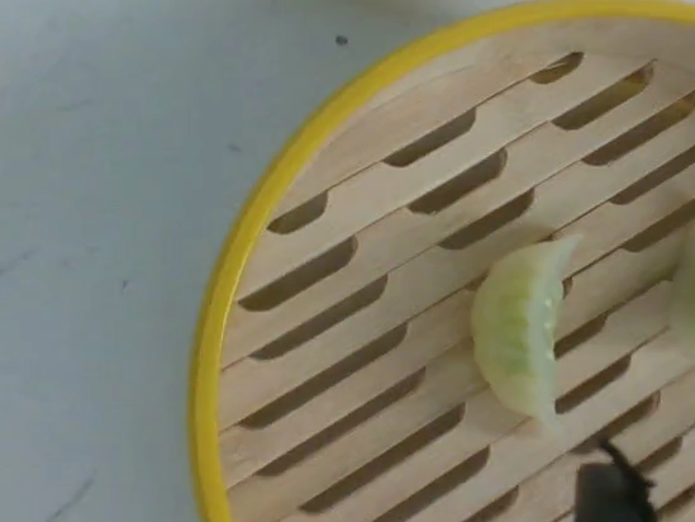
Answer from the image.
Query: Compute the depth of the surface at <504, 208> in camera coordinates.
(A) 324 mm
(B) 180 mm
(C) 100 mm
Result: A
Query: Can you measure the surface at <504, 208> to the surface at <334, 328>?
(A) 60 mm
(B) 12 mm
(C) 35 mm
(D) 20 mm
Result: A
Query: The surface at <175, 446> is how far from the camera?
(A) 609 mm
(B) 335 mm
Result: B
Query: How far is the surface at <334, 328> from where the picture was taken?
(A) 99 mm
(B) 56 mm
(C) 176 mm
(D) 312 mm
Result: D
